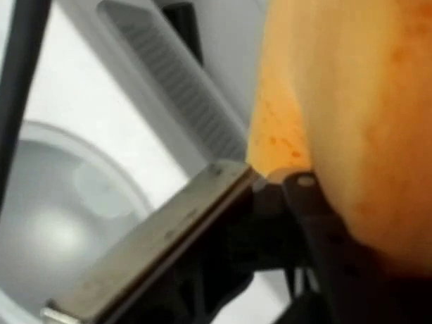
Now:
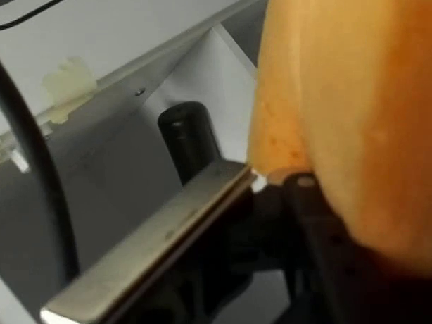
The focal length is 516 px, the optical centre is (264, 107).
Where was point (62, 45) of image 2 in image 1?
out of view
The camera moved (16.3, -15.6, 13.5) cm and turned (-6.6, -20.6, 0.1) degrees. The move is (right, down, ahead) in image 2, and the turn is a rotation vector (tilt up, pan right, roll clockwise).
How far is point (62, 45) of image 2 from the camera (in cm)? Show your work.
In image 1: out of view, so can't triangulate
Depth ≈ 24.7 cm
